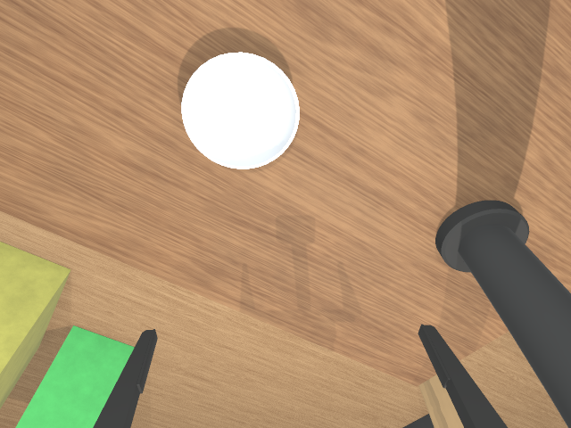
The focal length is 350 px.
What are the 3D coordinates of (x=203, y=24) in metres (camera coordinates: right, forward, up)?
(-0.068, 0.280, 0.155)

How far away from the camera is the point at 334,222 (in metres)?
0.398

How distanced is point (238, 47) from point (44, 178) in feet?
0.815

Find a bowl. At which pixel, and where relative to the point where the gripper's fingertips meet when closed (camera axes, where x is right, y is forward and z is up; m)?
(240,111), offset (-0.043, 0.189, 0.138)

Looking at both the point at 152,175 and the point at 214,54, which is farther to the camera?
the point at 152,175

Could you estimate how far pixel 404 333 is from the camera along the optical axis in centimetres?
51.4

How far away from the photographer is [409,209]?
1.286 feet

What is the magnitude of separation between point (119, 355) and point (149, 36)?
1590mm

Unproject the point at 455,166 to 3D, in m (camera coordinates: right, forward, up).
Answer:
(0.170, 0.364, 0.048)

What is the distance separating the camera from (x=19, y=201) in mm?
366

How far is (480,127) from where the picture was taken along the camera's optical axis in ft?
1.121

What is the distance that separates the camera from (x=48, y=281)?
1.206 m

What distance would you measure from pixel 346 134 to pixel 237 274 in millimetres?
219

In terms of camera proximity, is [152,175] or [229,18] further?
[152,175]

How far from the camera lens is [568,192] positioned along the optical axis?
1.269 ft

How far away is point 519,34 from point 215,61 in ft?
0.815

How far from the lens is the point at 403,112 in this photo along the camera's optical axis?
0.330 meters
